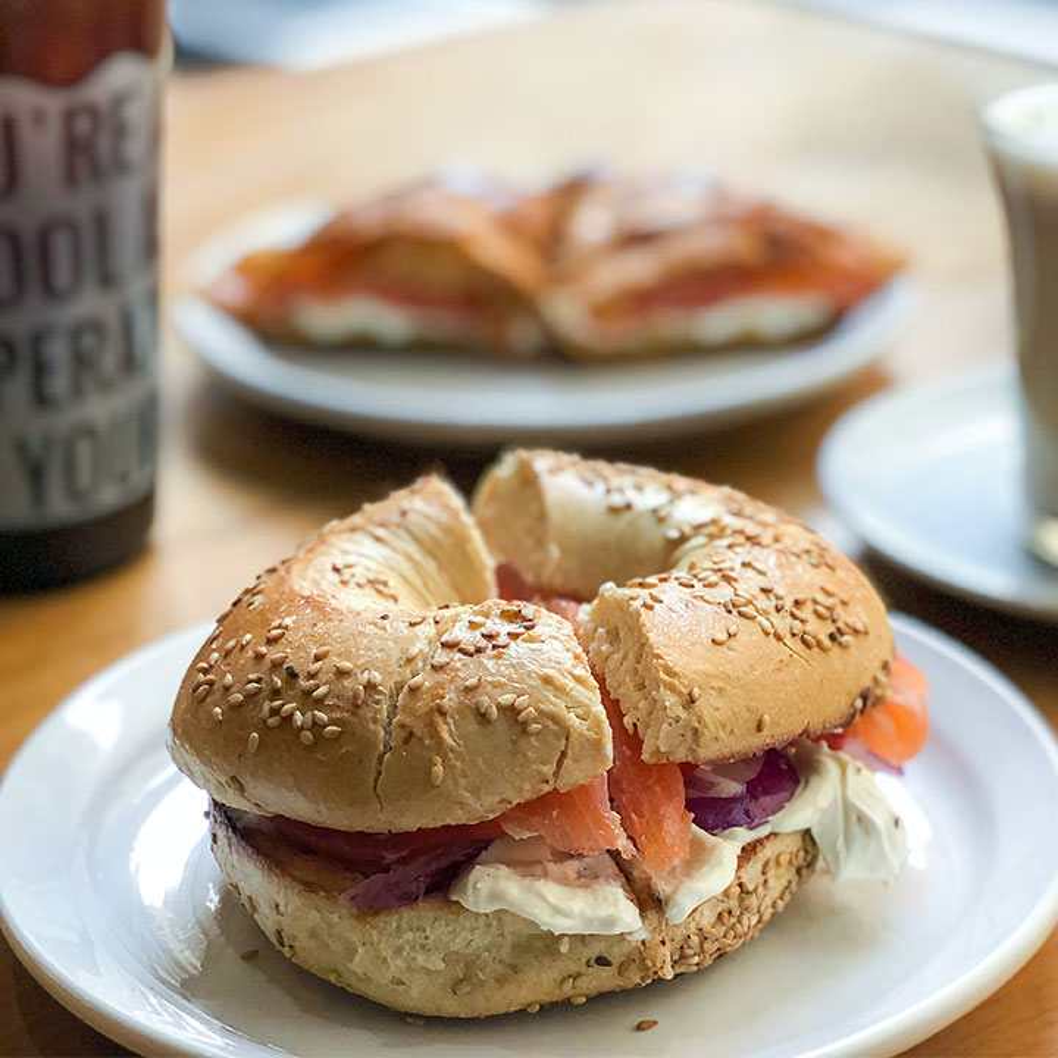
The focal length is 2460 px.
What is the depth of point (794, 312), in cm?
67.3
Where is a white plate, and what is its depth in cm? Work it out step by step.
Position in the image: (509, 385)
Opposite edges: (185, 338), (861, 368)
Size in the image = √((861 − 185)² + (368 − 338)²) = 677 px
Real size ≈ 17.7 cm
Distance = focal length × real size / size in the image = 2460 × 17.7 / 677 = 64.3 cm
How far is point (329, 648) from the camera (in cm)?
39.2
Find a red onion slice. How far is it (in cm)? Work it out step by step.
Position in the image: (413, 877)
Opposite edges: (346, 902), (488, 844)
Size in the image = √((488 − 346)² + (902 − 844)²) = 153 px
Real size ≈ 2.4 cm
Distance = focal length × real size / size in the image = 2460 × 2.4 / 153 = 38.6 cm
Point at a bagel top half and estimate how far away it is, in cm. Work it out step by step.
Position in the image: (517, 681)
Opposite edges: (177, 704), (864, 587)
Size in the image = √((864 − 177)² + (704 − 587)²) = 697 px
Real size ≈ 11.2 cm
Distance = focal length × real size / size in the image = 2460 × 11.2 / 697 = 39.5 cm
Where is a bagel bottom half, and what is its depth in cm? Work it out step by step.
Position in the image: (494, 944)
Opposite edges: (260, 926), (758, 930)
Size in the image = √((758 − 260)² + (930 − 926)²) = 498 px
Real size ≈ 7.7 cm
Distance = focal length × real size / size in the image = 2460 × 7.7 / 498 = 38.0 cm
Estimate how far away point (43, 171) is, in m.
0.496
